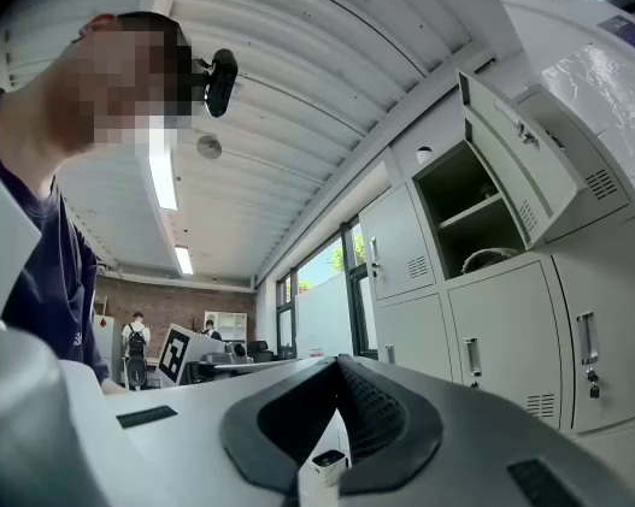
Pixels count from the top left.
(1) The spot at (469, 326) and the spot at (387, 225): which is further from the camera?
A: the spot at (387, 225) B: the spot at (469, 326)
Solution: A: the spot at (387, 225)
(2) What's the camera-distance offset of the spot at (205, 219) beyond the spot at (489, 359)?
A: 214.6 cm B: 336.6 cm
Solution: A: 214.6 cm
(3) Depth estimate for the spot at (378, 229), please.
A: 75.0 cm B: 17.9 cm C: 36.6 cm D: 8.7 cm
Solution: A: 75.0 cm
